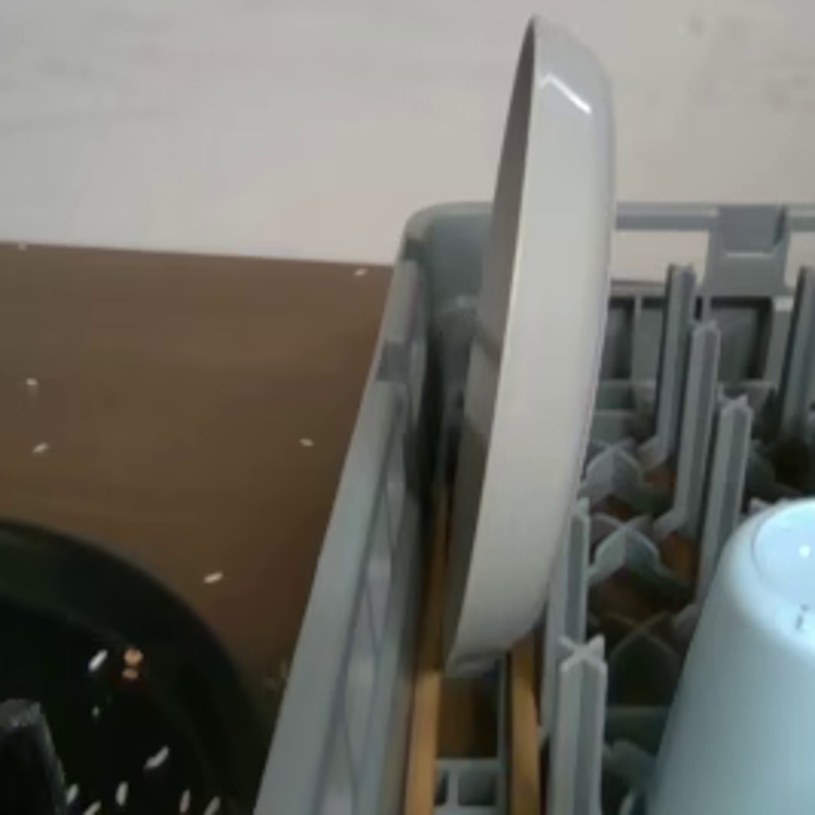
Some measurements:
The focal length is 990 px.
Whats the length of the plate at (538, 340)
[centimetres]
12.6cm
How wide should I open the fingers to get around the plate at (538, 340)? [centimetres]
1.9cm
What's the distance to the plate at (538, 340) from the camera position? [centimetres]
17.8cm
